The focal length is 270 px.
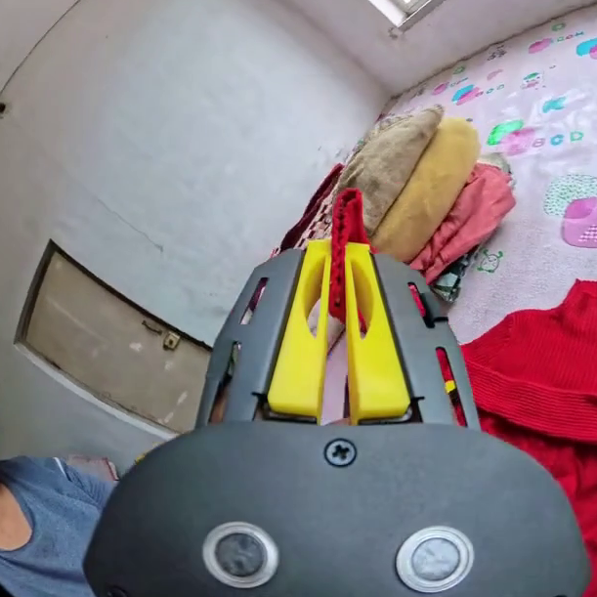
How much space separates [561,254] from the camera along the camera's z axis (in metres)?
0.445

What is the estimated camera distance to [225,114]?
178.8 cm

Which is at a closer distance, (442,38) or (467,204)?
(467,204)

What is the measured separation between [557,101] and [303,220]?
1.840 meters

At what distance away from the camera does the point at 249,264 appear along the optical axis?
7.393 ft

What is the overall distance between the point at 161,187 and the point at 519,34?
282.7 centimetres

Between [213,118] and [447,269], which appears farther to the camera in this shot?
[213,118]

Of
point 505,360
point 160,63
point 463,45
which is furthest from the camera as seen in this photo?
point 160,63

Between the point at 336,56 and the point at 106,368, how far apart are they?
3.645 metres

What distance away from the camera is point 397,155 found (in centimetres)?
60.4

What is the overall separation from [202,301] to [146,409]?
1375mm

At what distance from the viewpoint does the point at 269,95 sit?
1820 millimetres

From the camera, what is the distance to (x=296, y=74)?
5.931 ft

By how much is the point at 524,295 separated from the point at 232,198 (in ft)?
6.647

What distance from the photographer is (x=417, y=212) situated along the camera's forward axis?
627mm

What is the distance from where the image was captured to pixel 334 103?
198.0cm

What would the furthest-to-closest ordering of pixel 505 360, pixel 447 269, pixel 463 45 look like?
pixel 463 45 > pixel 447 269 > pixel 505 360

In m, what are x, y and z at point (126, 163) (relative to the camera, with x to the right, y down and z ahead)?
(-1.356, -0.942, 1.701)

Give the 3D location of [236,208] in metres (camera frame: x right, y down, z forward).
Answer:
(-0.504, -0.698, 2.078)

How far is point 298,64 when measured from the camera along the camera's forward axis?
70.13 inches

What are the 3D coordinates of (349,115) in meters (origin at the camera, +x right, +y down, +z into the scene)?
(0.438, -1.625, 2.052)

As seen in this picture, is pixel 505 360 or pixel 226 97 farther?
pixel 226 97

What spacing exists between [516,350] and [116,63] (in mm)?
2879
